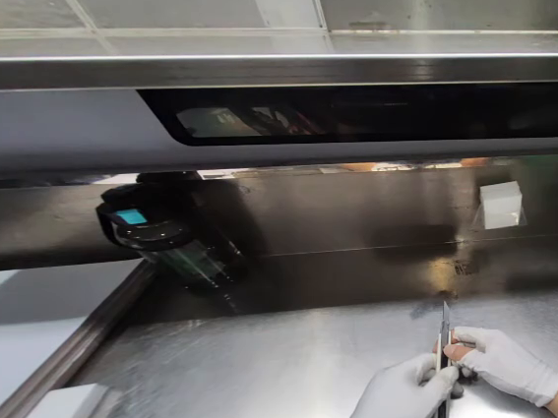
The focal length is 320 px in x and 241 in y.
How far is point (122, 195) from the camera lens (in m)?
0.543

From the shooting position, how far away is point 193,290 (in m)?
0.679

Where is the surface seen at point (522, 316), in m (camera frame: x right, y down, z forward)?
(0.309, 0.197, 0.350)

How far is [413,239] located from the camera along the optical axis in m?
0.845

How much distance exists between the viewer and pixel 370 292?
2.656 ft

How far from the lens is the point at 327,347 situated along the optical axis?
1.460ft

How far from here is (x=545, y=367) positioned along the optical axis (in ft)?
0.761

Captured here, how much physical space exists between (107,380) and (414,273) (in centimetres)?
58.5

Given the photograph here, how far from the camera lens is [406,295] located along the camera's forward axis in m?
0.787

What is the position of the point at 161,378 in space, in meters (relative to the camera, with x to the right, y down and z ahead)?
(-0.142, 0.289, 0.510)

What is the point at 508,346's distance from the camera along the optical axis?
26.7 cm

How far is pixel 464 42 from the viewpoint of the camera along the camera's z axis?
344 millimetres

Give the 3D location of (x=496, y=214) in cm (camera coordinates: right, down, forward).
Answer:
(30.5, -0.1, 42.8)
